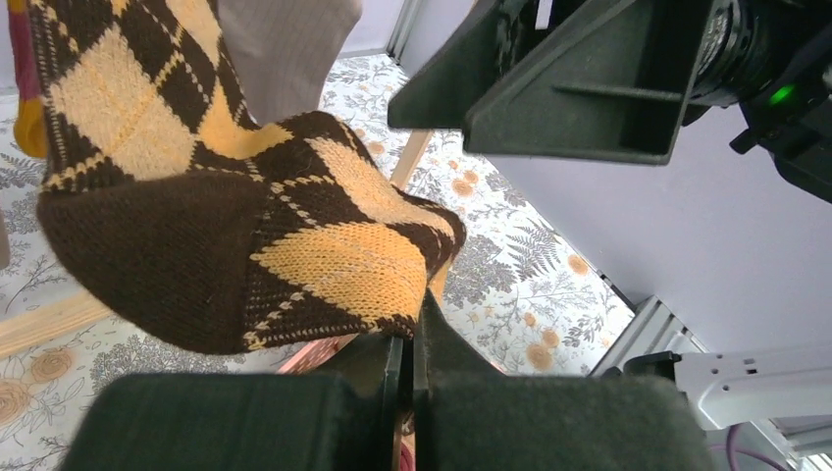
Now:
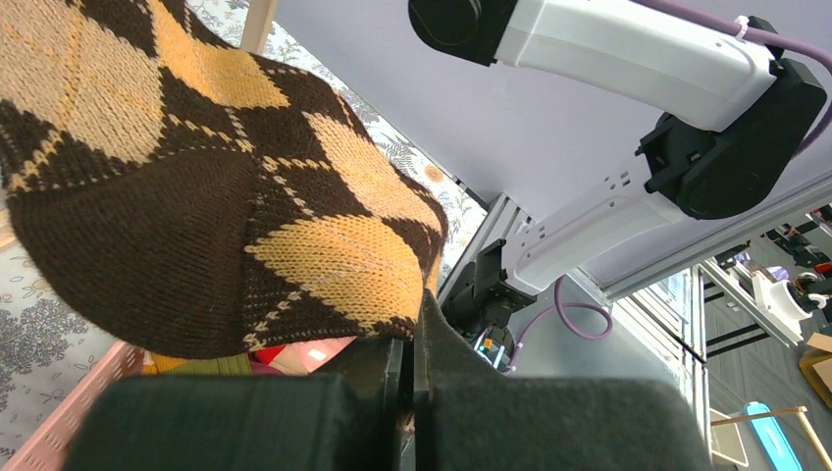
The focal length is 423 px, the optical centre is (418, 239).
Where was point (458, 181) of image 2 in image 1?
[603, 275]
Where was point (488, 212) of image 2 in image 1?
[635, 314]
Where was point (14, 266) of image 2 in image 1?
hidden
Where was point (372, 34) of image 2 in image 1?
hidden
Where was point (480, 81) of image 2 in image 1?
[638, 175]
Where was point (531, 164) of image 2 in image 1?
[692, 267]
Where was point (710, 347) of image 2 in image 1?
out of view
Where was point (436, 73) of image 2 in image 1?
[589, 164]
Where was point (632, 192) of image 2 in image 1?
out of view
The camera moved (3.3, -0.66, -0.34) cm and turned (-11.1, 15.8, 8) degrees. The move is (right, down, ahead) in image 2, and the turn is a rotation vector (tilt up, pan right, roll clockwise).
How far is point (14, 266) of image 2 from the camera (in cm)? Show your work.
Match in image 1: hidden, so can't triangulate
Depth by eye ≈ 38.8 cm
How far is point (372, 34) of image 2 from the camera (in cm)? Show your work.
Match in image 1: hidden, so can't triangulate
Depth by eye ≈ 77.8 cm
